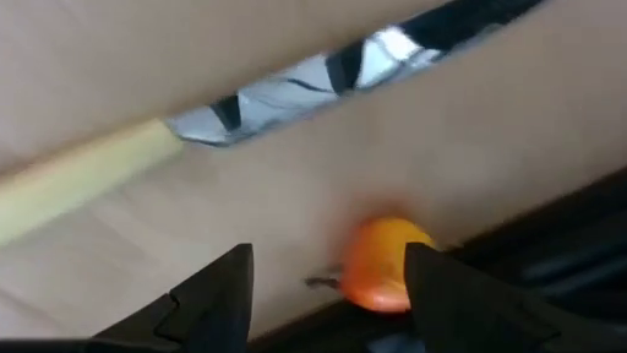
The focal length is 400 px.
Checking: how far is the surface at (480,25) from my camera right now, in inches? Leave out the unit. 3.9
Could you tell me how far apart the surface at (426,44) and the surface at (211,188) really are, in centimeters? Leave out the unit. 7.1
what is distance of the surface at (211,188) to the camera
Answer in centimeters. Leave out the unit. 11.9
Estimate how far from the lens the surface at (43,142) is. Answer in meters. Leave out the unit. 0.106
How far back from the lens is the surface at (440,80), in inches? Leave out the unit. 4.2
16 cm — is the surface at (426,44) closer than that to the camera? Yes
